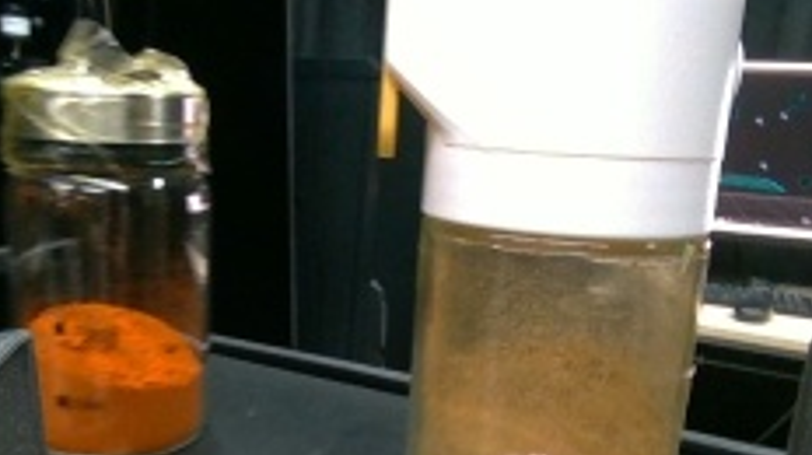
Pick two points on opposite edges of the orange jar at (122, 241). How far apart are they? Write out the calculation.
True size ≈ 5.5 cm
Edge pixels: (8, 241), (208, 241)
Apparent size = 208 - 8 = 200 px
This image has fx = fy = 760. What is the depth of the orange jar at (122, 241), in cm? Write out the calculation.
Distance = focal length × true size / apparent size = 760 × 5.5 / 200 = 20.9 cm
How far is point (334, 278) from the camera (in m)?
1.79
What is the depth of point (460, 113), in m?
0.14
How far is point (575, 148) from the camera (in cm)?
13.4
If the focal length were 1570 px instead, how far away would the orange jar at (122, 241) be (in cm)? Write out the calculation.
Distance = focal length × true size / apparent size = 1570 × 5.5 / 200 = 43.2 cm
